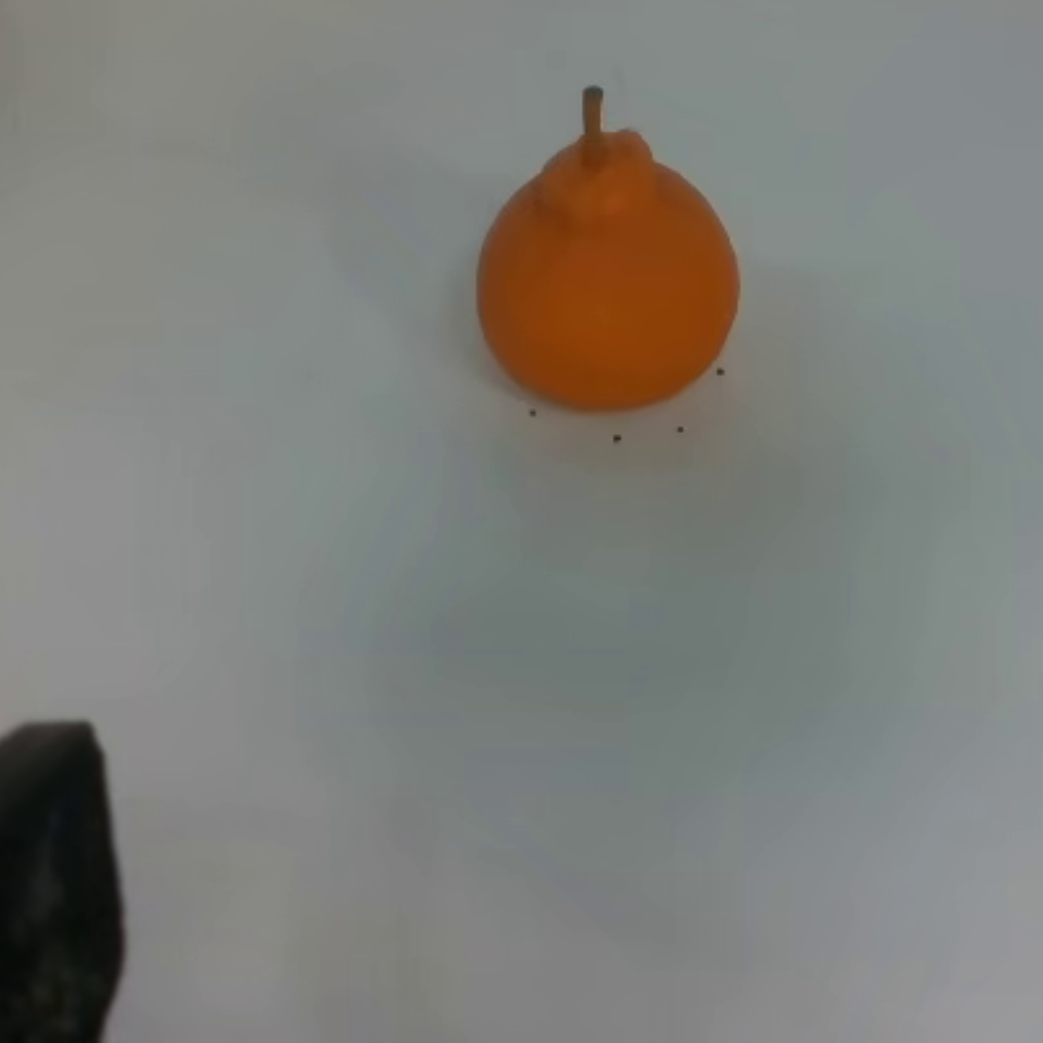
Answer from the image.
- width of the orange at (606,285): 7.6 centimeters.
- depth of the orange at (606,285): 42.6 centimeters.
